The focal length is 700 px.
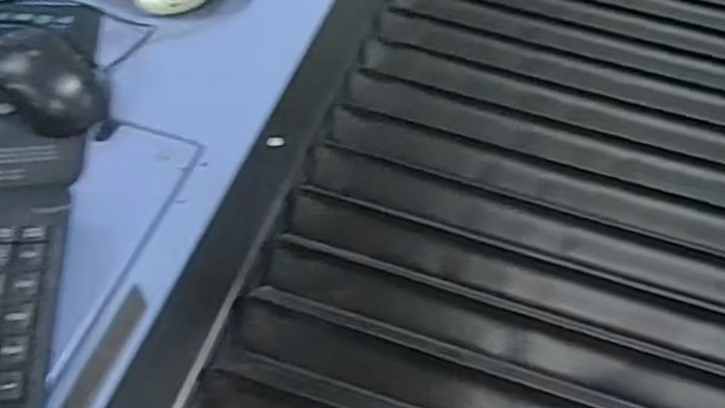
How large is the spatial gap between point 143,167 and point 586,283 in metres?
0.30

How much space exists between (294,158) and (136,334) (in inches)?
6.37

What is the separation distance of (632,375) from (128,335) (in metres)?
0.29

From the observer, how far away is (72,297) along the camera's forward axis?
0.39 meters

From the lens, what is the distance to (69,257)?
40.1 cm

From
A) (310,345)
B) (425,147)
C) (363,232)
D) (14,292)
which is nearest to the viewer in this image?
(14,292)

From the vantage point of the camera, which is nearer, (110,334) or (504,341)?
(110,334)

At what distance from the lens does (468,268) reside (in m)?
0.45

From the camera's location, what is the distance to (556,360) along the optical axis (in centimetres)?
42.0

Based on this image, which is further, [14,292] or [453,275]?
[453,275]

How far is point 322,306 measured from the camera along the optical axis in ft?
1.38

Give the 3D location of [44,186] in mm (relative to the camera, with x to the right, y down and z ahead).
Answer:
(-200, -11, 429)

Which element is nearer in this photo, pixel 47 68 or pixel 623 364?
pixel 623 364

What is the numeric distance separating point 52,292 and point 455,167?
278 mm

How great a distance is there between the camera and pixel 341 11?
1.922 feet

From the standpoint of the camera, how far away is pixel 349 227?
17.93 inches

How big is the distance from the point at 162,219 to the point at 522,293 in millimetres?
231

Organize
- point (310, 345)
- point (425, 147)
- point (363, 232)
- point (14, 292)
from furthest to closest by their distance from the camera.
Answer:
point (425, 147)
point (363, 232)
point (310, 345)
point (14, 292)

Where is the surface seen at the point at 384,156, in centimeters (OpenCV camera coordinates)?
(1.5, -3.4, 49.8)

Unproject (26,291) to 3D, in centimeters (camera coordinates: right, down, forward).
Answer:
(-18.0, 4.7, 36.6)

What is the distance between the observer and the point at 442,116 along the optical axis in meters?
0.53

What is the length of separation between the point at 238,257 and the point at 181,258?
3.5cm

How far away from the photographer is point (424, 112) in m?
0.53
